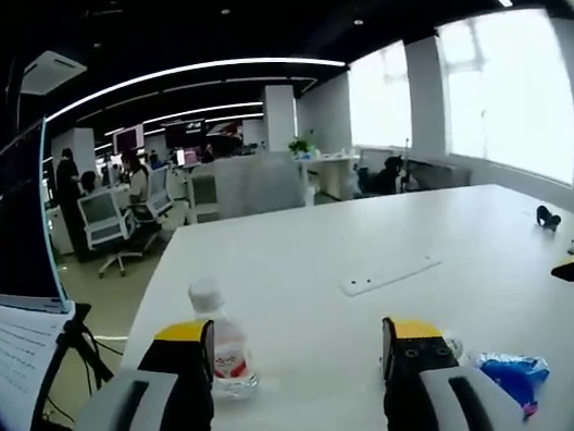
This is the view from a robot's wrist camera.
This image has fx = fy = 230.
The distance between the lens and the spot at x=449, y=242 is 57.6 centimetres.
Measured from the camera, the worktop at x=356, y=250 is 59.4 centimetres away.
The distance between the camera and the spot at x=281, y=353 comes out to 30.4 centimetres.
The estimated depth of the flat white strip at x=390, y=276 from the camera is 46.3 centimetres.
